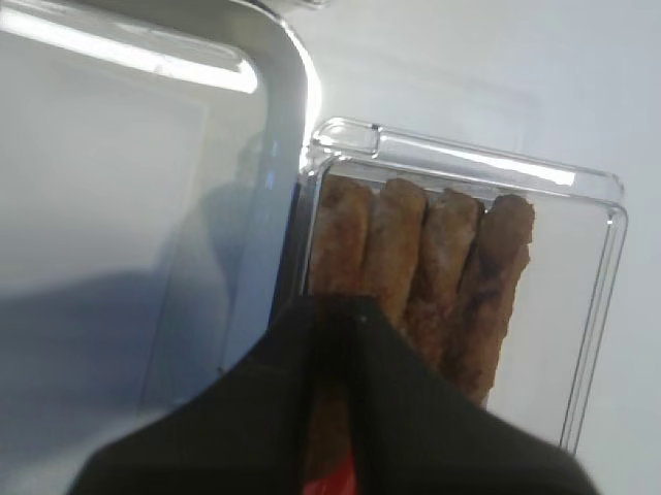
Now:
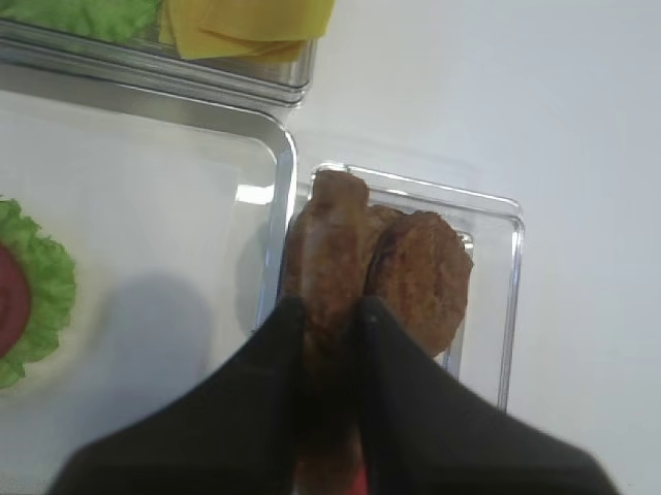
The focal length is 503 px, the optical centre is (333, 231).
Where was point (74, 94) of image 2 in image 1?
out of view
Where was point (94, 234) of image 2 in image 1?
out of view
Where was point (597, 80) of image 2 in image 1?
out of view
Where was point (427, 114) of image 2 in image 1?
[500, 26]
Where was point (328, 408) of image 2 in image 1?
moved
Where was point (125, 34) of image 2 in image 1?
out of view
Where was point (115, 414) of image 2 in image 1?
out of view
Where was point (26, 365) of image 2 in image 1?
out of view
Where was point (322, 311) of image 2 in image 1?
moved
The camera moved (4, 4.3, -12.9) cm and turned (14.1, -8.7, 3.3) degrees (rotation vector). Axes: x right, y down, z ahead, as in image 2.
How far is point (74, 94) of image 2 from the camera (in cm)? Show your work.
Same point in image 1: out of view, so can't triangulate
Depth ~ 30.2 cm
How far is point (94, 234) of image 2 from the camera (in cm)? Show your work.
Same point in image 1: out of view, so can't triangulate
Depth ~ 30.1 cm
